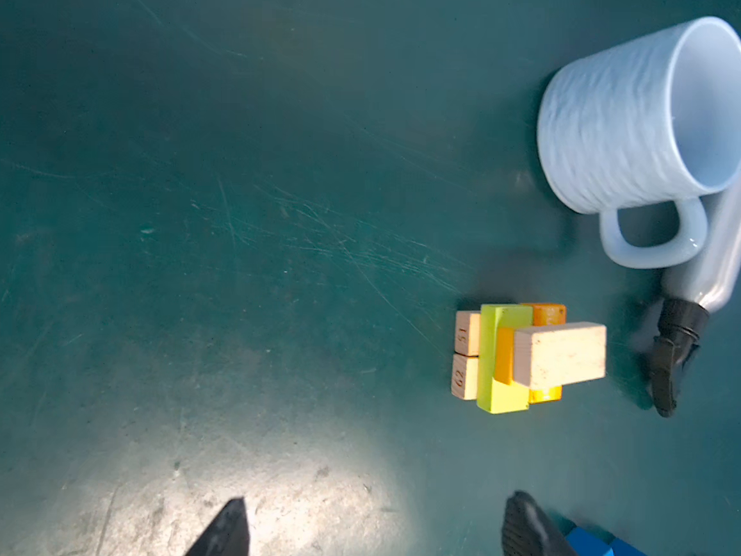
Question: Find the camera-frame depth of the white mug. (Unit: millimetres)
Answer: It's 230 mm away.

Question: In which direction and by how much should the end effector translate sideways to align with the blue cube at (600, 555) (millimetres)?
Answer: 166 mm to the right, approximately.

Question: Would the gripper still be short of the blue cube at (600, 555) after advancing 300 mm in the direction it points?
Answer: no

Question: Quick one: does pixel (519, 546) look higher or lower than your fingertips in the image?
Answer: In the image, pixel (519, 546) appears lower than the fingertips.

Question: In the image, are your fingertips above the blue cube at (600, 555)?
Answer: Yes.

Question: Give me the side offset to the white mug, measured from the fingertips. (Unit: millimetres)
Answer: Around 148 mm to the right.

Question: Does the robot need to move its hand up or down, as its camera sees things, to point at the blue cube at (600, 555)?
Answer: Down, in the image.

